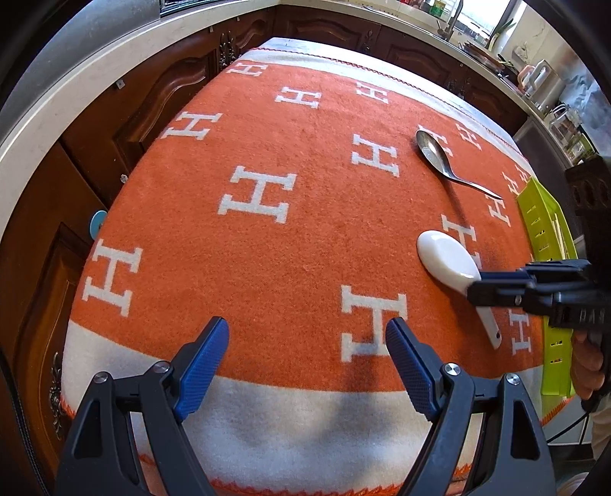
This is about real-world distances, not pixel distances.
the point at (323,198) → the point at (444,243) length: 96 mm
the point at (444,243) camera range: 153 mm
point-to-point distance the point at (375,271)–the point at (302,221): 57 mm
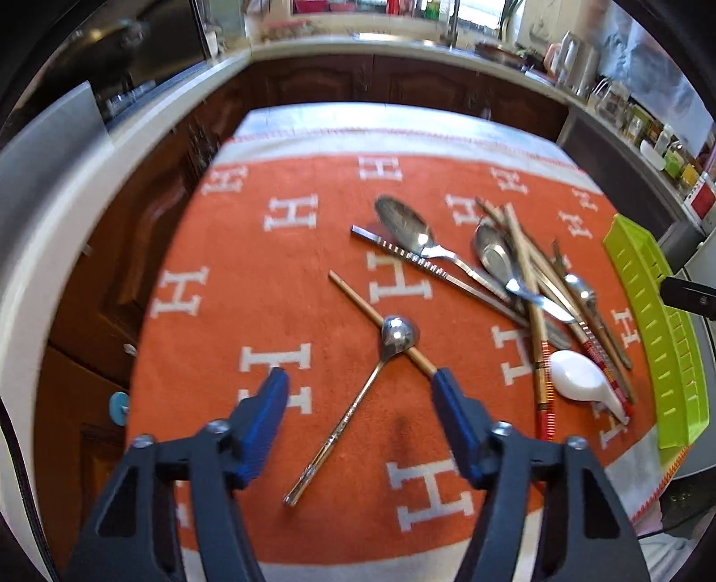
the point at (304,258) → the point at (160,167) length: 275 mm
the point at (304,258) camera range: 208 mm
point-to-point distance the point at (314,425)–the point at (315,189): 213 mm
